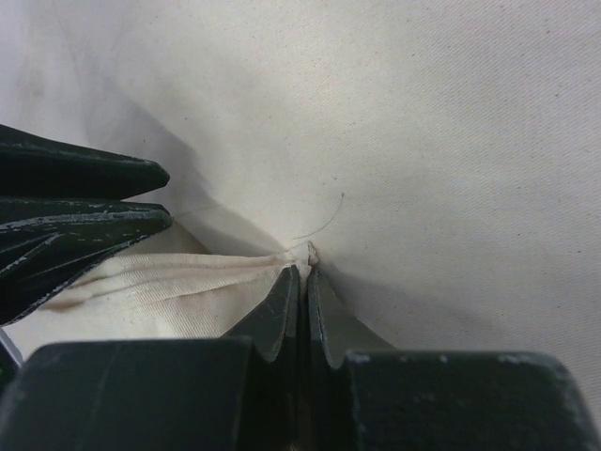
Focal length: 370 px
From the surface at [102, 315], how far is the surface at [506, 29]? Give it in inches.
I'd say 7.0 in.
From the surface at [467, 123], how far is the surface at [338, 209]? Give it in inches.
I'd say 2.0 in.
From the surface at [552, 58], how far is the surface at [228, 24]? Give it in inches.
I'd say 4.2 in.
